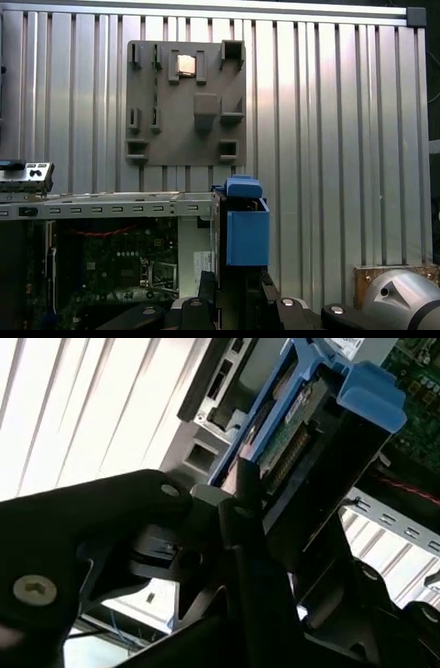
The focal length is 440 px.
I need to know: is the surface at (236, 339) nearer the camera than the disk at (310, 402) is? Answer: No.
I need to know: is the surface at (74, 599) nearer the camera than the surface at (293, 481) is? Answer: Yes.
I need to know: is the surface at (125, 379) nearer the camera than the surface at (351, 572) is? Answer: No.
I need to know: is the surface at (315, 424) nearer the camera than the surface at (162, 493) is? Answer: No.
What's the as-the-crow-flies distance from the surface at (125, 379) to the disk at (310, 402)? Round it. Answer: That's roughly 14 in.
